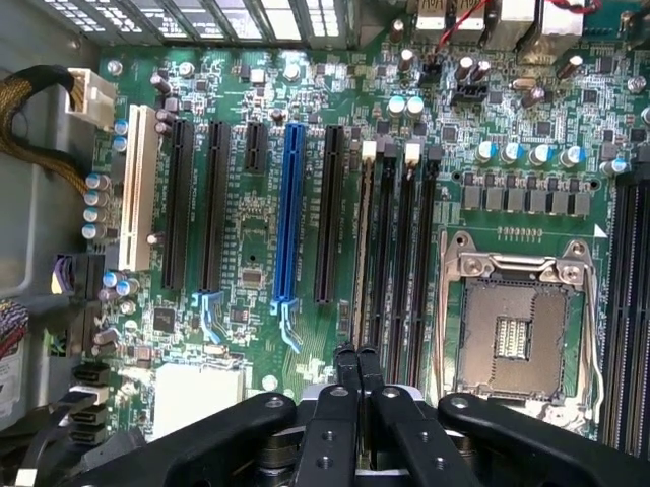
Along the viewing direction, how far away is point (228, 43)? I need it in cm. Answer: 21.1 cm
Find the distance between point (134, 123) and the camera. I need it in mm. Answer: 204 mm
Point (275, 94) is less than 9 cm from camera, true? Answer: no
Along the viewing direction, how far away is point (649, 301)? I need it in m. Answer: 0.190 m
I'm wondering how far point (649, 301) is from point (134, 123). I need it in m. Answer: 0.270 m
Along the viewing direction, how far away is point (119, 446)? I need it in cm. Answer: 17.1 cm
